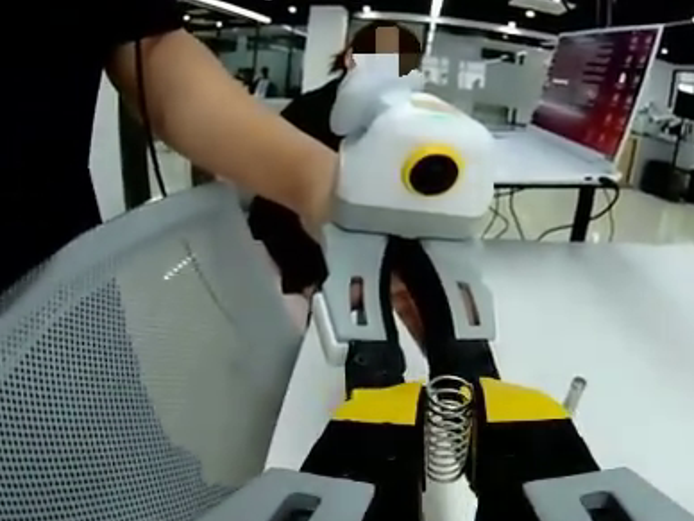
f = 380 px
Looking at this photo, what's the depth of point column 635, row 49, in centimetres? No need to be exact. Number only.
37
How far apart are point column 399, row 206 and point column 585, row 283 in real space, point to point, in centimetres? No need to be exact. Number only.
43
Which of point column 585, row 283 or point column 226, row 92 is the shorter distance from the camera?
point column 226, row 92
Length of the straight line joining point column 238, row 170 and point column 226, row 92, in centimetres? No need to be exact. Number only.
7
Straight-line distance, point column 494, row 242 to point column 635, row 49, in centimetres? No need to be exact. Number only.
40
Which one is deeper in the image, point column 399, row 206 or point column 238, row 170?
point column 238, row 170
